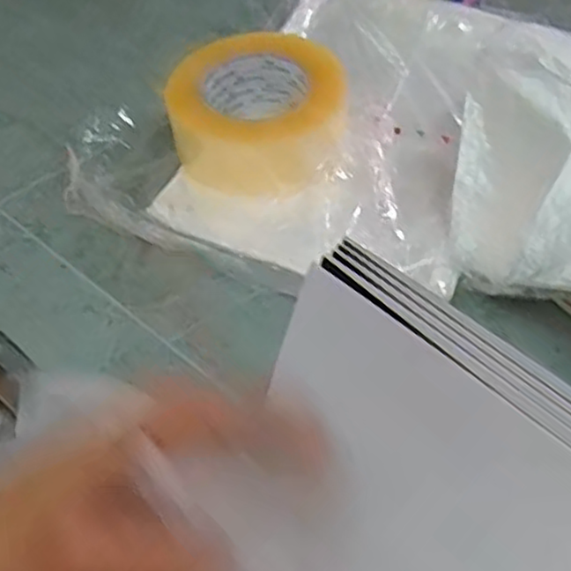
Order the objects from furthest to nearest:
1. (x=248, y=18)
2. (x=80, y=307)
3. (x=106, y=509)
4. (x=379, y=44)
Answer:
(x=248, y=18), (x=379, y=44), (x=80, y=307), (x=106, y=509)

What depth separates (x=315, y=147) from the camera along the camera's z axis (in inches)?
19.68

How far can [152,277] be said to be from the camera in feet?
1.54

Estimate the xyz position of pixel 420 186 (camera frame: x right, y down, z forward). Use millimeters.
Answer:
(100, -74, 516)

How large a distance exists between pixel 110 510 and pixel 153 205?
14.06 inches

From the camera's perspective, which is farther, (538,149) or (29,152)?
(29,152)

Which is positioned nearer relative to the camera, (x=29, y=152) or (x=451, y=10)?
(x=29, y=152)

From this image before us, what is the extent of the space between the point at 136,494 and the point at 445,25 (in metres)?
0.57

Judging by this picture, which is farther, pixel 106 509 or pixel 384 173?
pixel 384 173

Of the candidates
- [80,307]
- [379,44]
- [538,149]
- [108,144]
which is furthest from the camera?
[379,44]

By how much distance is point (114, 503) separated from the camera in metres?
0.17

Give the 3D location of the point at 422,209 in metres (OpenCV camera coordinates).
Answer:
(0.099, -0.055, 0.502)

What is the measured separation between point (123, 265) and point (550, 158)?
288 mm

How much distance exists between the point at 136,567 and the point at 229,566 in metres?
0.02

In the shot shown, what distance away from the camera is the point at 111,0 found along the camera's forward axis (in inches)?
27.67

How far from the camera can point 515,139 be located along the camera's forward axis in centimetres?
43.8

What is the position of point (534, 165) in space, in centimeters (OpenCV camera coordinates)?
(15.2, -7.4, 42.4)

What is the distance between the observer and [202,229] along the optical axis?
0.50m

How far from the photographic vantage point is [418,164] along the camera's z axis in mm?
528

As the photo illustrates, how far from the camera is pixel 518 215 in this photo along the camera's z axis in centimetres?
43.2

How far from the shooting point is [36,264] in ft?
1.63

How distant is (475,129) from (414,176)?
7.0cm

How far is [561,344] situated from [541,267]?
0.205ft
